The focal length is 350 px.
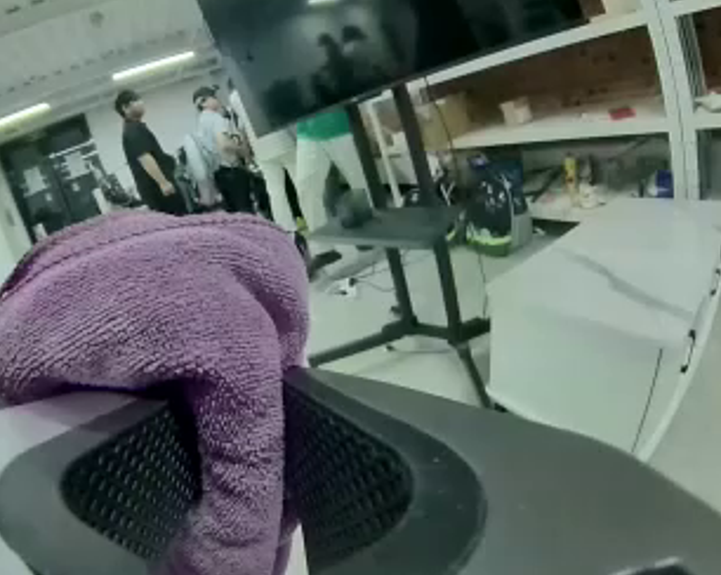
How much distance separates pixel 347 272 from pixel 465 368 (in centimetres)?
116.9

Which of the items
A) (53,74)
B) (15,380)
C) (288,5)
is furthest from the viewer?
(53,74)

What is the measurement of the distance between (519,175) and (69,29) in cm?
437.7

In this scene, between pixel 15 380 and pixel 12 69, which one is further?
pixel 12 69

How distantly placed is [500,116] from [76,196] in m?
5.06

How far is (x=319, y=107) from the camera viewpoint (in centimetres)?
104.8

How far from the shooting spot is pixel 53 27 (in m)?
1.99

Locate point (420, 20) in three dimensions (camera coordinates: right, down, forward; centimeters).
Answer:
(17.4, -58.7, 68.7)

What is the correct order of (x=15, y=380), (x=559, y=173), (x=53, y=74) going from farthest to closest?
(x=53, y=74)
(x=559, y=173)
(x=15, y=380)

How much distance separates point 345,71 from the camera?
900 millimetres

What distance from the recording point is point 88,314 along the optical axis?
68 millimetres

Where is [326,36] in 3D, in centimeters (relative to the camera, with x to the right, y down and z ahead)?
(-6.2, -70.5, 85.9)

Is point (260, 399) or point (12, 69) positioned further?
point (12, 69)

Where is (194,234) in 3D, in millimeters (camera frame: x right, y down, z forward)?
(-43, -13, 86)

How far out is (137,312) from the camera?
0.07 metres

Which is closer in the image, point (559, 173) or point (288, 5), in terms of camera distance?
point (288, 5)

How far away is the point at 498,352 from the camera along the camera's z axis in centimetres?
107.9

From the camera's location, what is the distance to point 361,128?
114.9cm

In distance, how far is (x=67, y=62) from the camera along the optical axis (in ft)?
9.38

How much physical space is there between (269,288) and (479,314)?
5.398ft

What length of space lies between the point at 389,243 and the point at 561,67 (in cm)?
196.5

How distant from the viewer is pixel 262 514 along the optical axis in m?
0.10

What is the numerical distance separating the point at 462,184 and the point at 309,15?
1.64 meters
